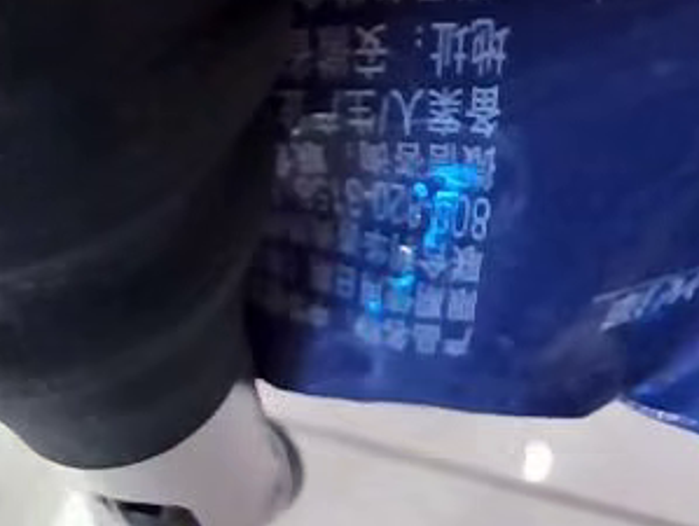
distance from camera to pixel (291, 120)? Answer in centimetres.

around 9.1 cm

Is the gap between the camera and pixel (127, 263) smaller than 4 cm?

no

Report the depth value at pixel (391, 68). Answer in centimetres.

around 8.9 cm

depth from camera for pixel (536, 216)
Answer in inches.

around 3.6 in

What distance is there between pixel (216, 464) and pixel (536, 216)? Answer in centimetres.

around 5.8 cm

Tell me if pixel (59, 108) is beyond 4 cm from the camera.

yes

